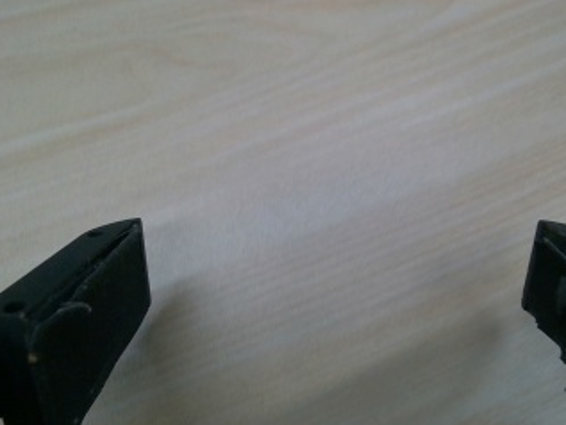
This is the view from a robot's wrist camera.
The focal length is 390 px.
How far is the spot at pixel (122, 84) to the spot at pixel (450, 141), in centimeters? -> Roughly 11.4cm.
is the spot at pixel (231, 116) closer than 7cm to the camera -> no
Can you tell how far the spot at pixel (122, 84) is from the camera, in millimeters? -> Maybe 138mm.
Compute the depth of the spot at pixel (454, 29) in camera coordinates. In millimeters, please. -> About 146mm from the camera.
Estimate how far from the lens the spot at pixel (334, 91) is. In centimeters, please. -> Around 13.4cm.
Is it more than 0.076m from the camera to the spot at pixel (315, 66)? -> yes
